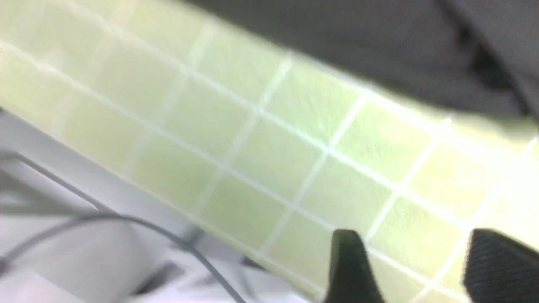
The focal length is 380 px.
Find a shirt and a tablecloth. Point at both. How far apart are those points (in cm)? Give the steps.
Shirt: pixel (379, 51), depth ≈ 22.1 cm
Tablecloth: pixel (252, 147), depth ≈ 23.5 cm
Offset in the image plane ≈ 9.2 cm
Depth offset = 23.5 - 22.1 = 1.4 cm
Straight-line distance = √(offset in the image plane² + depth offset²) = √(9.2² + 1.4²) = 9.3 cm
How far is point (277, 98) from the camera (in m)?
0.229
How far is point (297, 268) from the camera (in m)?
0.248
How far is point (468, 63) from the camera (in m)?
0.219
